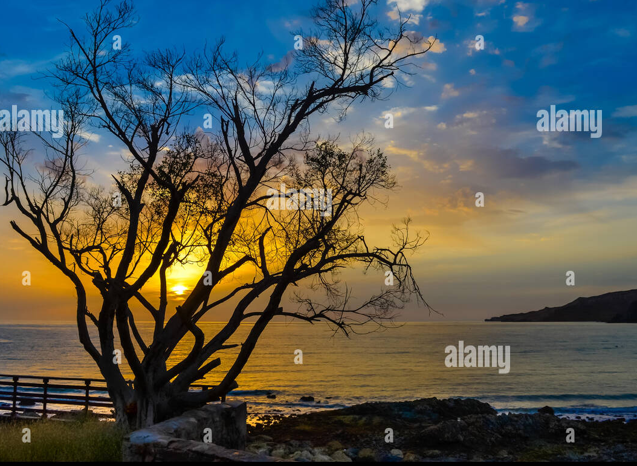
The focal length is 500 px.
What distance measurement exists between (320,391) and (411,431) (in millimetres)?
22810

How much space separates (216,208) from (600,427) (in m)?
23.3

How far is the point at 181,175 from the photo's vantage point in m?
14.7

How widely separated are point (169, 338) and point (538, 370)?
6275 cm

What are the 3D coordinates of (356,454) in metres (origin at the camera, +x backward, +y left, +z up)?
(-19.22, -1.44, -8.39)

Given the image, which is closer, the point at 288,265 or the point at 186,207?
the point at 288,265

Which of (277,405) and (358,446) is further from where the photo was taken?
(277,405)

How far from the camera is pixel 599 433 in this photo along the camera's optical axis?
2440 centimetres

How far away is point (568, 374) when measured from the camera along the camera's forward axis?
6008 cm

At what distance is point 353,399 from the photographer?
41.1 metres

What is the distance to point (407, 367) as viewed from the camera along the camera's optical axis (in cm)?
6685

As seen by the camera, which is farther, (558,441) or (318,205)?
(558,441)

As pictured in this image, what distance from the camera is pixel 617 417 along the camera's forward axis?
33.3 meters

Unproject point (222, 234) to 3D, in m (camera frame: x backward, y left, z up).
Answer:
(-12.39, 2.40, -0.04)

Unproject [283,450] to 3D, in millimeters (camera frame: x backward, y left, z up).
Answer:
(-18610, 1297, -8040)

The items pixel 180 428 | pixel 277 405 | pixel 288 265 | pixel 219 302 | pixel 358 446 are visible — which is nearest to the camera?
pixel 180 428

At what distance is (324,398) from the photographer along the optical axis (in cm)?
4148

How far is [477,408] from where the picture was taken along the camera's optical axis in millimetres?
29753

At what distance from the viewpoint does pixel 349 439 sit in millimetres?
22587

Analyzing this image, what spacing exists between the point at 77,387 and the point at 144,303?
6.80 m

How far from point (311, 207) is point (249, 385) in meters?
38.5

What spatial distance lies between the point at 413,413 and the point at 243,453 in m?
22.7

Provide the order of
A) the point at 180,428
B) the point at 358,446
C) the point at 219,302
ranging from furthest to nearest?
the point at 358,446 → the point at 219,302 → the point at 180,428
